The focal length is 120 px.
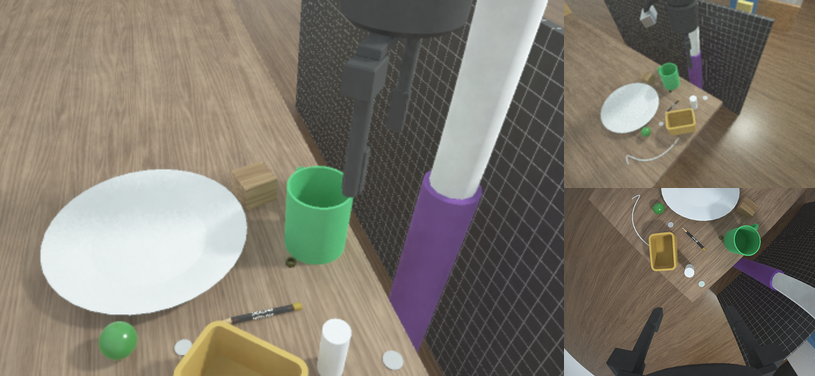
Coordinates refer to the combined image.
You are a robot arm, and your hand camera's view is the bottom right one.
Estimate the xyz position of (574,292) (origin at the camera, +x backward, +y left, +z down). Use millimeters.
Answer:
(-1158, 1672, 145)

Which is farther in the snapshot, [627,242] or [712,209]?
[627,242]

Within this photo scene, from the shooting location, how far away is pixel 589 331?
1.366 meters

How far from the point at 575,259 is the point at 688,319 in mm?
1619

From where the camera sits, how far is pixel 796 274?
19.25 inches

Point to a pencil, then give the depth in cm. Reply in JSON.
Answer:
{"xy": [694, 239], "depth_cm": 37.6}

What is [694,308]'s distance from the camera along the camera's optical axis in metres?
1.169

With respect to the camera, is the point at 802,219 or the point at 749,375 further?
the point at 802,219

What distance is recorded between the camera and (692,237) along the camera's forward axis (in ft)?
1.227

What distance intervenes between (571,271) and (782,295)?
7.137 ft

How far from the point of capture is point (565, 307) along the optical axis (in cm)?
126.2

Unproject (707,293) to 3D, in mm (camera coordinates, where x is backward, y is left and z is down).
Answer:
(-1119, -172, 105)

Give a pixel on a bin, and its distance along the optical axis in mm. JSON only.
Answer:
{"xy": [663, 251], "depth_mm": 394}

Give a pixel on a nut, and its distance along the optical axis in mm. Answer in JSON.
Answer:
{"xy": [722, 236], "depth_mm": 375}

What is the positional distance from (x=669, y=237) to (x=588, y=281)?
138.7 centimetres

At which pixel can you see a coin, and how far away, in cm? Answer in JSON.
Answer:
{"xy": [701, 283], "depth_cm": 42.8}

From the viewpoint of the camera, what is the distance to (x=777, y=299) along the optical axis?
51.6cm

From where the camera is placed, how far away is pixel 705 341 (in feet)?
4.284

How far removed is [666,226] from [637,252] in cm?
75.9

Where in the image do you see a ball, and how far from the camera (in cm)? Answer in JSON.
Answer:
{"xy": [658, 208], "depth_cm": 31.8}

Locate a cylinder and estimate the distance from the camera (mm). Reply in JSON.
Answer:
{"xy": [689, 270], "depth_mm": 345}

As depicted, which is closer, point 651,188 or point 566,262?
point 651,188

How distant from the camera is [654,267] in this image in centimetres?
36.1
